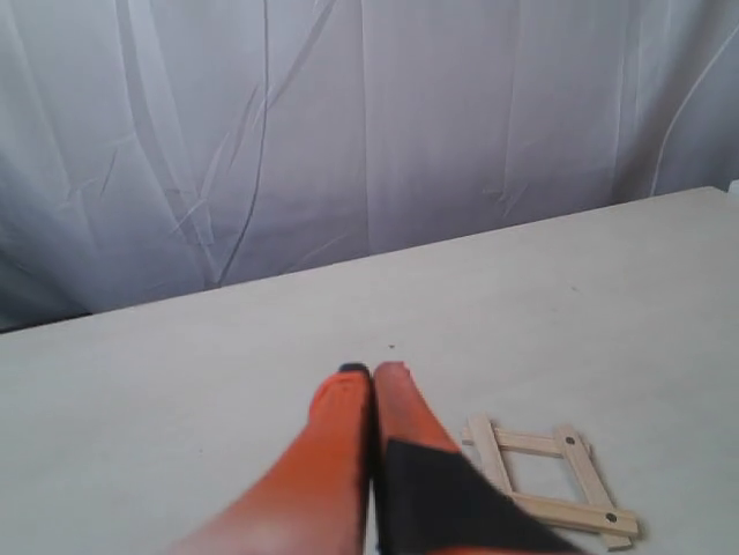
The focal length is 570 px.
how much further is the spot at (458, 244) than the spot at (268, 382) from the cam
Round it. Reply in plain English.
Along the optical axis, the spot at (458, 244) is offset behind the spot at (268, 382) by 0.26 metres.
If I'm looking through this camera, how far away is the spot at (669, 424)? Round it. Reply in plain English.
Relative to the camera, the spot at (669, 424) sits at a depth of 0.53 metres.
Tell me how far into the scene the spot at (135, 146) sits, measured from the camera. Round it. Reply in plain English.
The image puts the spot at (135, 146) at a depth of 0.76 metres.
Distance between the spot at (641, 47) and the spot at (268, 382) please
Round it. Reply in plain English.
Taking depth into account, the spot at (641, 47) and the spot at (268, 382) are 0.79 metres apart.
Which is farther out, the spot at (39, 515) or the spot at (641, 47)? Reply in plain English.
Between the spot at (39, 515) and the spot at (641, 47), the object deeper in the scene is the spot at (641, 47).
